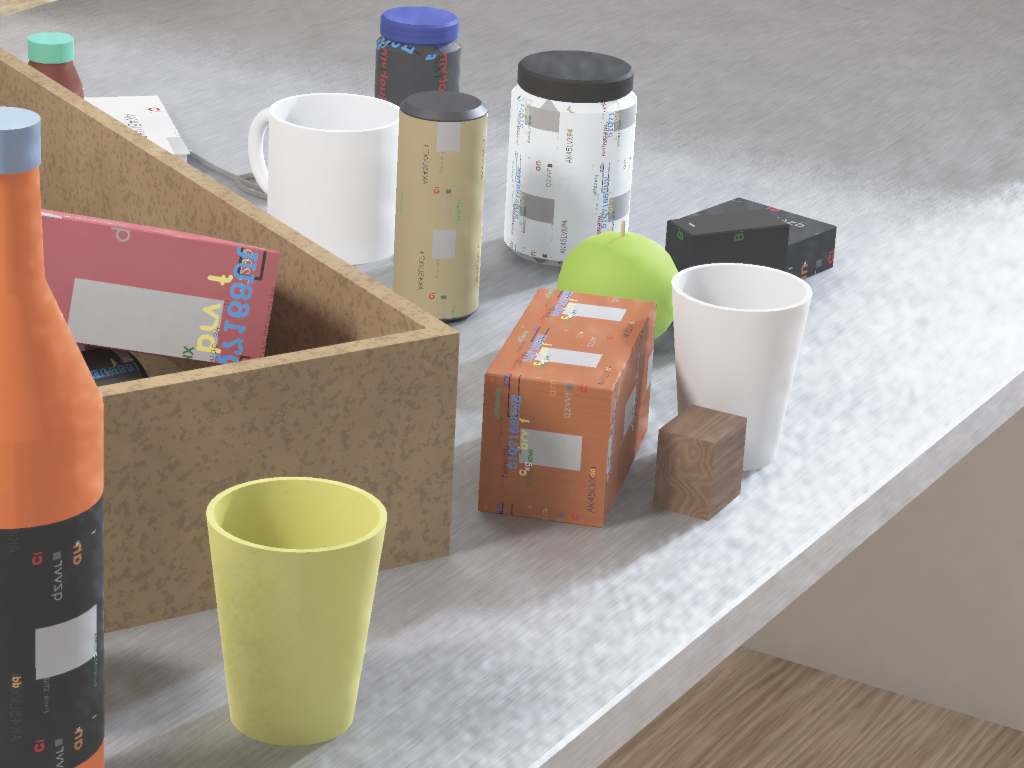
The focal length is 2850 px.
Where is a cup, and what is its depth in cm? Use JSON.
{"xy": [739, 346], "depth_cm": 151.0}
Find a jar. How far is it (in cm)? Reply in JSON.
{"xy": [568, 152], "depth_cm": 180.5}
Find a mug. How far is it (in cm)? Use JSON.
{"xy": [331, 170], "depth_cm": 179.7}
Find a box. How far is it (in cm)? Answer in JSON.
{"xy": [566, 407], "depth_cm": 144.9}
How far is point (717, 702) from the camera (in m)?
2.894
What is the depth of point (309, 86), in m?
2.196
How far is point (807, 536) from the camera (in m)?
1.473
